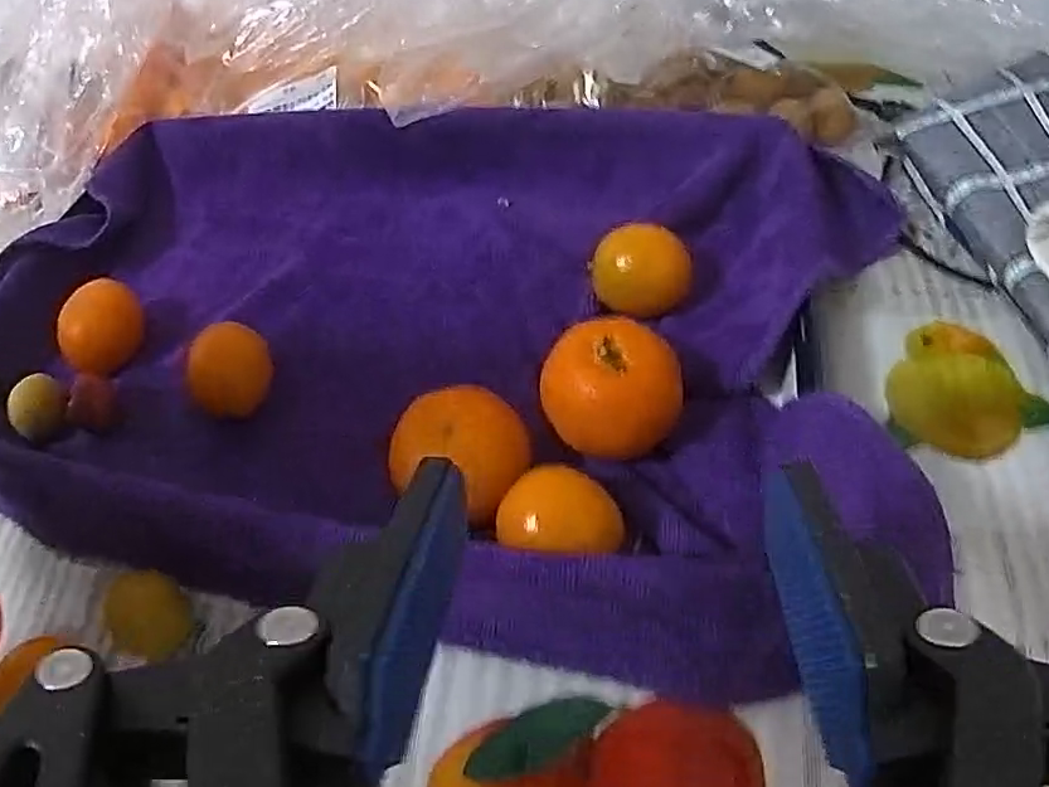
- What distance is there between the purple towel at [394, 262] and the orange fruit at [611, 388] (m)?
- around 0.133 meters
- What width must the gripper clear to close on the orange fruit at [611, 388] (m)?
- around 0.040 meters
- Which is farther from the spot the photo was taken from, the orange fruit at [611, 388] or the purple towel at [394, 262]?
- the purple towel
